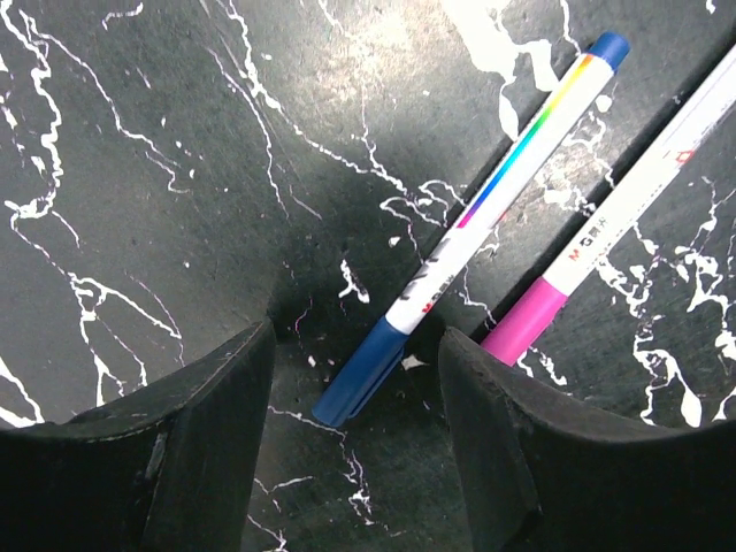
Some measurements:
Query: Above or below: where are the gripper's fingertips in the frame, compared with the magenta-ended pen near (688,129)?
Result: In the frame, the gripper's fingertips are below the magenta-ended pen near (688,129).
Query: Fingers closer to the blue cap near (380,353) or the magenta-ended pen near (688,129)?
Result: The blue cap — that one's closer.
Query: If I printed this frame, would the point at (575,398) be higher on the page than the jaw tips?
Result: No.
